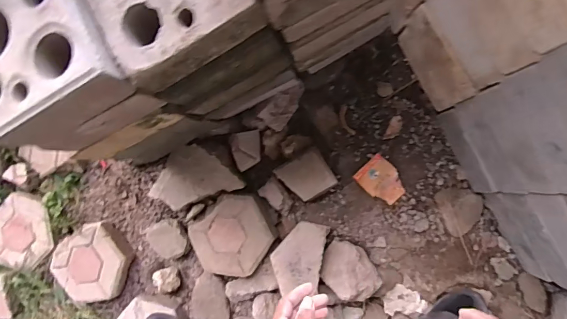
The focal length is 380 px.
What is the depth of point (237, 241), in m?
0.930
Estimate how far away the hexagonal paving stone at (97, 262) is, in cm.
100.4
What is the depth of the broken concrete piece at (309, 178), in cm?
92.7
